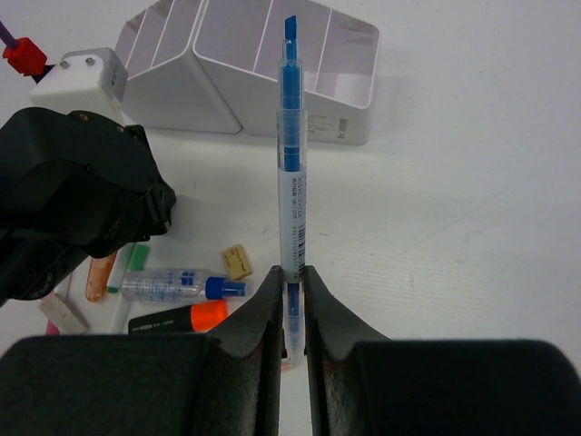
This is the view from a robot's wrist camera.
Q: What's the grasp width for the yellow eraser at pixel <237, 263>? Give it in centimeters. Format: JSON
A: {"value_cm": 2.4}
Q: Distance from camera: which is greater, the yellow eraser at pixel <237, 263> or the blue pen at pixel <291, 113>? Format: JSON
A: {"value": "yellow eraser"}
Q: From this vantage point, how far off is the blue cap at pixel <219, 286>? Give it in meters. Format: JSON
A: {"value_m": 0.346}
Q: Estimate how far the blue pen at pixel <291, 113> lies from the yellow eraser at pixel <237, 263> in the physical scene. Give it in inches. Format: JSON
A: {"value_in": 10.7}
